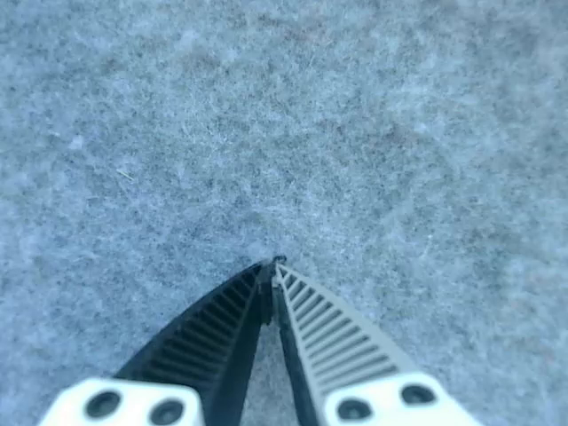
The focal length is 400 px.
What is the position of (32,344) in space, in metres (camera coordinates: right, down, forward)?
(-0.084, 0.044, 0.134)

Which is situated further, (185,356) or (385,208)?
(385,208)

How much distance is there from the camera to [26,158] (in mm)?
136

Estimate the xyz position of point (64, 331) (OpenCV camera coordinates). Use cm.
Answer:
(-7.3, 3.9, 13.4)

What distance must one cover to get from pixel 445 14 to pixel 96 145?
0.119m

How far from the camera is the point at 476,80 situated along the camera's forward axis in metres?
0.123

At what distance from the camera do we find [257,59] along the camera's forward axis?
0.129 metres

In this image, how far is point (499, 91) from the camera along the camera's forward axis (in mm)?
123

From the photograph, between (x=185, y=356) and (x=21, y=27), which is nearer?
(x=185, y=356)

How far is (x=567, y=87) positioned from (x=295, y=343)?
0.363 feet

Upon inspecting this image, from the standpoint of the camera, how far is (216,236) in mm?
130

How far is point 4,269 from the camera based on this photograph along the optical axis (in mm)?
136

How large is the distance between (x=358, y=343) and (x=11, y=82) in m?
0.140

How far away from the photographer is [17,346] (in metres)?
0.135

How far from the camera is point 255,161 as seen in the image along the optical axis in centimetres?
12.9

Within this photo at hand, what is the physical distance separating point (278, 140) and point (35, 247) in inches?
3.50

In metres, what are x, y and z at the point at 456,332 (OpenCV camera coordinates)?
(0.052, 0.036, 0.123)

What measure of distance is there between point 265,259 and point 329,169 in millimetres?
35

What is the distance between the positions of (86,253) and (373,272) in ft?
0.307

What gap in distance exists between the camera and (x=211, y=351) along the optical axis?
91 mm
